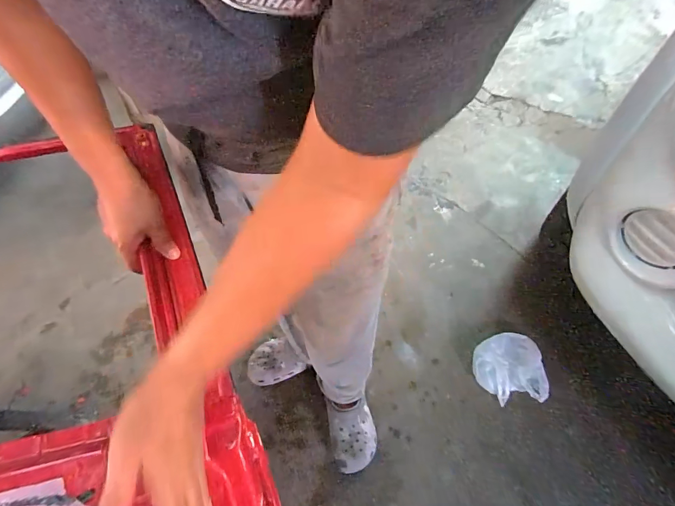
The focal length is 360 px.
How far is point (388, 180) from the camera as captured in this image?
0.913 feet

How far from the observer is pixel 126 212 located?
455mm

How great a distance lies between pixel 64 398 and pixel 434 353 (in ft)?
3.945

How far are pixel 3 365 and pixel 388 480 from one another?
1.218 metres

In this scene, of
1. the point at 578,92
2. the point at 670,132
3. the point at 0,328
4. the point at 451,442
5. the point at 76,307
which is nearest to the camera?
the point at 670,132

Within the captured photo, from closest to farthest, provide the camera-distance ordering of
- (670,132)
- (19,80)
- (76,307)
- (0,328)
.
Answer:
(19,80) < (670,132) < (0,328) < (76,307)

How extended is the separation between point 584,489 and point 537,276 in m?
0.630

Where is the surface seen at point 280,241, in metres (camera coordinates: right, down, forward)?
(-0.051, -0.010, 0.320)

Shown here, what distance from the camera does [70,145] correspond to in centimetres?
41.5

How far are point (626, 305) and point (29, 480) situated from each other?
849 mm

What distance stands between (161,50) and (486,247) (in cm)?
136.2

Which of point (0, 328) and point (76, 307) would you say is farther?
point (76, 307)

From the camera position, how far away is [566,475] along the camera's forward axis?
953mm

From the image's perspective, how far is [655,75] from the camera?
2.099ft

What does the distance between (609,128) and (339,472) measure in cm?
102.8

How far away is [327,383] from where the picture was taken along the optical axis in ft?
3.147

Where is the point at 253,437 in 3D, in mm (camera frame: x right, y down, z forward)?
(-104, 229, 450)

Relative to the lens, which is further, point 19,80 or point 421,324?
point 421,324

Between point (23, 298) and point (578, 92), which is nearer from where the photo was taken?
point (23, 298)

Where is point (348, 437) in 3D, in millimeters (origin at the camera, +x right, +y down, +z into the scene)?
(29, 488, 955)

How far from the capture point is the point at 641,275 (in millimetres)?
592

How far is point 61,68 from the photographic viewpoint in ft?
1.224

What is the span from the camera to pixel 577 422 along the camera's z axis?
100.9cm
